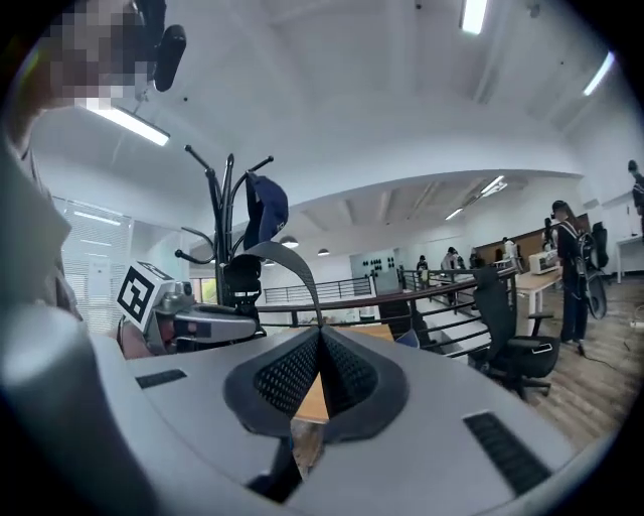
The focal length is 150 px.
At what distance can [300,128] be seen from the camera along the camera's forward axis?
1.889 m

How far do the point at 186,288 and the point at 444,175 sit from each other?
2088mm

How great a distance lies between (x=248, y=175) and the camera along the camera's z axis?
0.426m

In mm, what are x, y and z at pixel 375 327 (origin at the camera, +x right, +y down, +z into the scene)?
(474, 648, 1244)

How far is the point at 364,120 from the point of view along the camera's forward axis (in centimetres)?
161.6

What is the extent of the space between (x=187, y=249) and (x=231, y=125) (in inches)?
87.27

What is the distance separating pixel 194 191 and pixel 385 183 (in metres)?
3.421

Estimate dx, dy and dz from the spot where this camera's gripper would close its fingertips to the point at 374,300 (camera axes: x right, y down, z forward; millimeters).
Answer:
(531, 414, 1346)

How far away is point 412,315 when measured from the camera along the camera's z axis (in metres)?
1.298

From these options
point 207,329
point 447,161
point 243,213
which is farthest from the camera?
point 243,213

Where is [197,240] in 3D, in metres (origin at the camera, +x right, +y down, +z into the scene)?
(-2.226, -0.249, 2.272)

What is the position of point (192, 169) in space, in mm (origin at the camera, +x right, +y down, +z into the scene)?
(-2410, -1568, 2102)

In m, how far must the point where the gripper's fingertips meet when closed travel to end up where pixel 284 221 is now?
0.385

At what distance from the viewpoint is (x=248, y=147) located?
215.3cm

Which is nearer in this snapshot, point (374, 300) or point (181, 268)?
point (374, 300)

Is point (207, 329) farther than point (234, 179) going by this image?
No

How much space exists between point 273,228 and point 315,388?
72.8 centimetres

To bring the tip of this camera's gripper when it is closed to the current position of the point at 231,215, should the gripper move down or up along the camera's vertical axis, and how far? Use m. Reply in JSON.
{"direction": "up", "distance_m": 0.175}

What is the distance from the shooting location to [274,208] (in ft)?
1.301

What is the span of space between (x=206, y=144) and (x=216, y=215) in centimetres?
276.3

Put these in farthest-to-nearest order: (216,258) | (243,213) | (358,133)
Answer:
(243,213) → (358,133) → (216,258)

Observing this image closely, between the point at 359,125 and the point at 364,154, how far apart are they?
0.547 meters

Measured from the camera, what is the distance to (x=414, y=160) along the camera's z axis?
136.5cm

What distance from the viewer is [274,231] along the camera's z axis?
409mm

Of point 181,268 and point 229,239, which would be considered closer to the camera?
point 229,239

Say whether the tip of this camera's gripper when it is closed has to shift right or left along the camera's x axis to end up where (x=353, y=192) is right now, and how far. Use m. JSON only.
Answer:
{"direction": "right", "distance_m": 0.347}

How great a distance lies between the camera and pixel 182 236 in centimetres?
216.9
